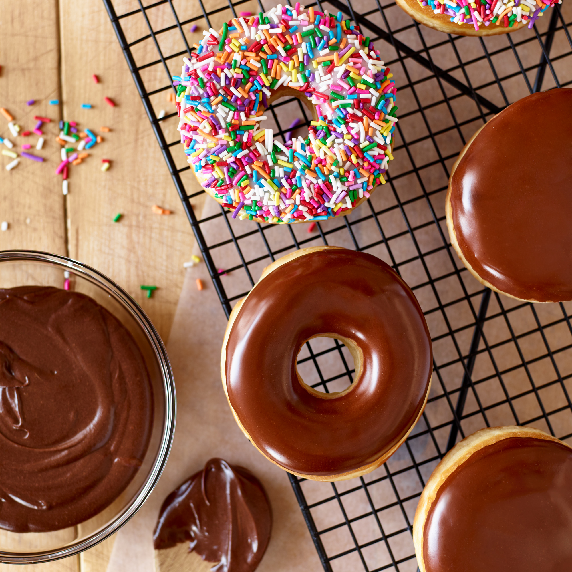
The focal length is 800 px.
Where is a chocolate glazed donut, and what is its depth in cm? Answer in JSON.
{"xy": [349, 320], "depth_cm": 30.8}
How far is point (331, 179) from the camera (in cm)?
32.1
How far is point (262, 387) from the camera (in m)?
0.306
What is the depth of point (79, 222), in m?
0.385
